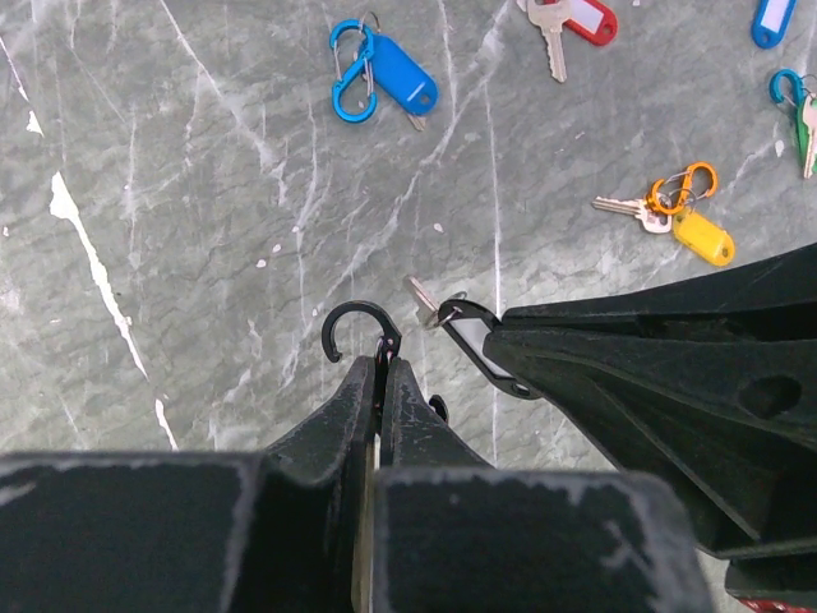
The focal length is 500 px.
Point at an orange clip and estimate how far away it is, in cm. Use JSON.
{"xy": [684, 190], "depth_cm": 29.9}
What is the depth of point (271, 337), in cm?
24.7
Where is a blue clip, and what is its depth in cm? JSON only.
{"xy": [361, 64], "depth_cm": 25.2}
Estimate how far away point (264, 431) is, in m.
0.244
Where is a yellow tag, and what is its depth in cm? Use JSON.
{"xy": [710, 242], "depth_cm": 30.5}
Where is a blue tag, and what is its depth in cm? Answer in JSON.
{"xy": [396, 70], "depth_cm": 25.9}
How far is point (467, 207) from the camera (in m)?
0.272
